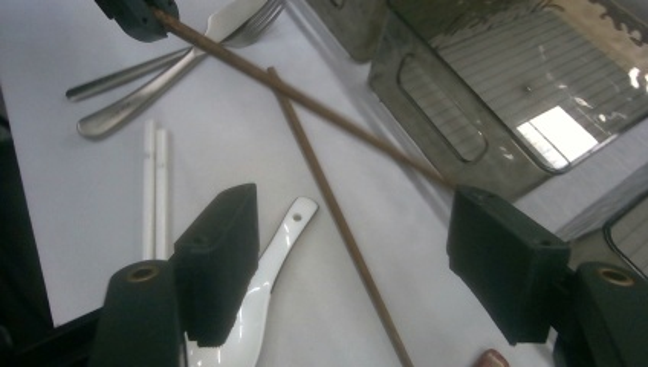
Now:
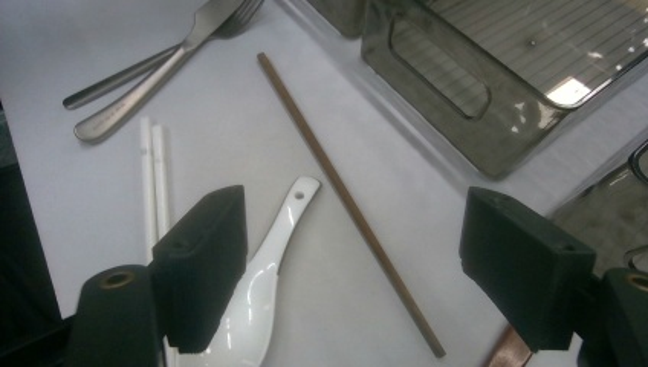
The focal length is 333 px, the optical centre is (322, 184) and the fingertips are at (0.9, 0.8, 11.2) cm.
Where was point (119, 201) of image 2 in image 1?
[119, 203]
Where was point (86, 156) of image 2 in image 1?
[87, 153]
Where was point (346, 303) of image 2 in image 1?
[332, 325]
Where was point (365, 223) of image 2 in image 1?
[356, 250]
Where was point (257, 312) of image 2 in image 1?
[247, 330]
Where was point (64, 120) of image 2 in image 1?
[67, 112]
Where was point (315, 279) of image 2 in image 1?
[305, 299]
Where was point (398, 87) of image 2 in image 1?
[399, 118]
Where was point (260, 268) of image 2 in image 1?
[256, 285]
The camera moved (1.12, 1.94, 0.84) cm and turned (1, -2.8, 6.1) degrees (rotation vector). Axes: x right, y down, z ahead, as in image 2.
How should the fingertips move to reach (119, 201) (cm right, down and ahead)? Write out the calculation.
Match in image 1: (119, 203)
Lens distortion: small
With the camera's turn undone = (119, 203) rotated by (-1, 2.8, -6.1) degrees = (144, 228)
Parallax in y = 228 - 201 = 27 px
Pixels from centre = 228 - 184 = 44 px
Depth = (focal length * move down - pixels from centre * move ahead) / parallax = (333 * 1.94 - 44 * 0.84) / 27 = (646.02 - 36.96) / 27 = 609.06 / 27 = 22.6 cm
Right of the camera = (x - centre x) * depth / focal length = (119 - 322) * 22.6 / 333 = -13.8 cm
Down from the camera = (y - centre y) * depth / focal length = (201 - 184) * 22.6 / 333 = 1.2 cm
From the fingertips = (right, down, depth) - fingertips = (-13.8, 1.2, 22.6) - (0.9, 0.8, 11.2) = (-14.7, 0.4, 11.4) cm
Would closing now pinch that exact spot? no
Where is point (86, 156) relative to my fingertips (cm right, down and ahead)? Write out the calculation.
Match in image 1: (87, 153)
Lens distortion: small
With the camera's turn undone = (87, 153) rotated by (-1, 2.8, -6.1) degrees = (109, 183)
Parallax in y = 183 - 156 = 27 px
Pixels from centre = 183 - 184 = -1 px
Depth = (focal length * move down - pixels from centre * move ahead) / parallax = (333 * 1.94 - (-1) * 0.84) / 27 = (646.02 - (-0.84)) / 27 = 646.86 / 27 = 24.0 cm
Right of the camera ~ -17.2 cm
Down from the camera ~ -2.0 cm
From the fingertips = (right, down, depth) - fingertips = (-17.2, -2.0, 24.0) - (0.9, 0.8, 11.2) = (-18.1, -2.8, 12.8) cm
Would closing now pinch that exact spot? no
